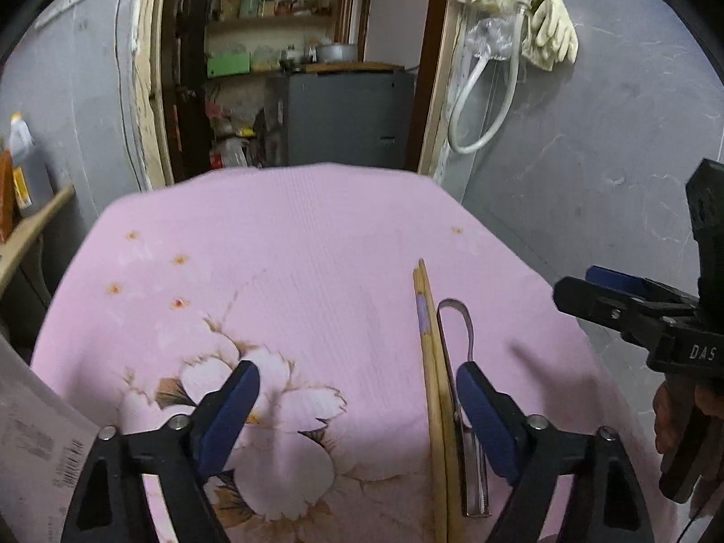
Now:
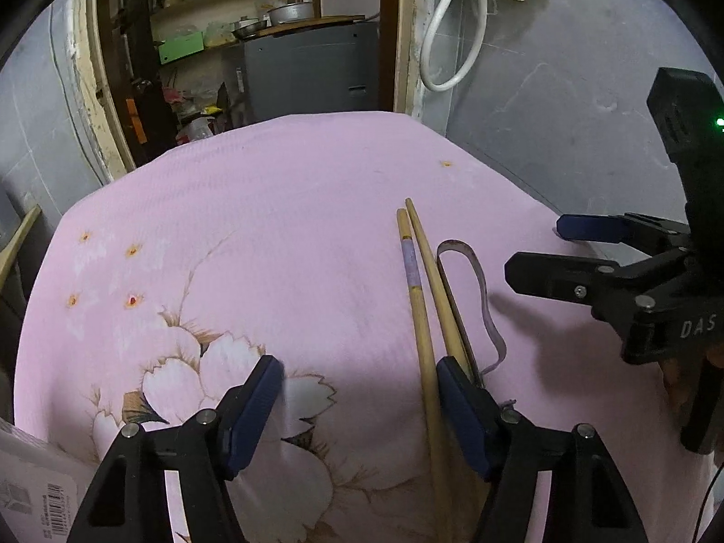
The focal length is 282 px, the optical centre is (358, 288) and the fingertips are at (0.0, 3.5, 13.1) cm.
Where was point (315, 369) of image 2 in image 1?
[333, 384]
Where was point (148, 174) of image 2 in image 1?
[196, 192]
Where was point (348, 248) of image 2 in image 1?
[368, 294]
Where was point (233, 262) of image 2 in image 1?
[272, 288]
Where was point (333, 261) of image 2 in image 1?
[356, 303]
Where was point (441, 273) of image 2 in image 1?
[439, 325]
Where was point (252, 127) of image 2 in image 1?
[293, 169]
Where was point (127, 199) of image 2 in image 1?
[175, 211]
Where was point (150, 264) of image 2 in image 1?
[197, 275]
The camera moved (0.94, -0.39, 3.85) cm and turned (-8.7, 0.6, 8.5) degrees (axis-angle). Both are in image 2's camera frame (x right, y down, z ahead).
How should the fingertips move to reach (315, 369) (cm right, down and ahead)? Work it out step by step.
Same point in image 1: (333, 384)
Lens distortion: too large to triangulate
Depth ≈ 11.8 cm
Right of the camera = (x − centre x) × depth ÷ focal length = (315 − 358) × 11.8 ÷ 282 = -1.8 cm
Down from the camera = (y − centre y) × depth ÷ focal length = (369 − 288) × 11.8 ÷ 282 = 3.4 cm
Offset = (right, down, depth) − fingertips = (-1.8, 3.4, 11.8) − (0.0, 3.5, 13.1) = (-1.8, -0.1, -1.3) cm
If I closed now, would that point be between the fingertips? yes
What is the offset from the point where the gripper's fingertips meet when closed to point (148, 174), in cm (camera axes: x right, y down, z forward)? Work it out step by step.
Same point in image 1: (196, 192)
Lens distortion: too large to triangulate
Depth ≈ 20.3 cm
Right of the camera ≈ -20.8 cm
Down from the camera ≈ -11.3 cm
Offset = (right, down, depth) − fingertips = (-20.8, -11.3, 20.3) − (0.0, 3.5, 13.1) = (-20.8, -14.8, 7.2) cm
If I closed now, would that point be between the fingertips? no
